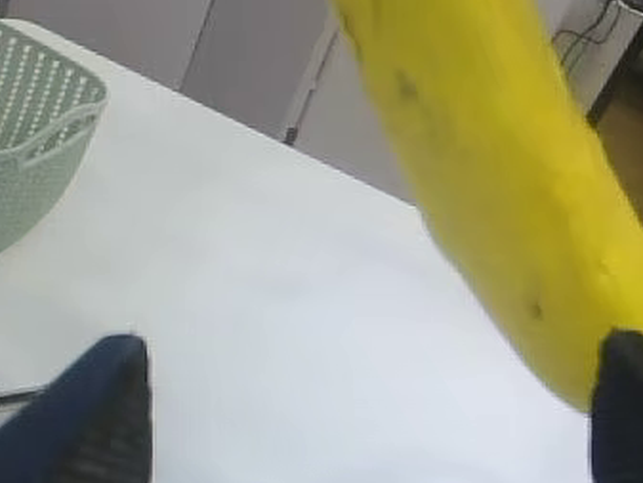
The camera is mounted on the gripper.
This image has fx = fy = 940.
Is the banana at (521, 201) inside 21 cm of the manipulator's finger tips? yes
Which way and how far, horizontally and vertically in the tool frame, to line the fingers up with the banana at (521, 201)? right: 3.8 cm and down: 2.2 cm
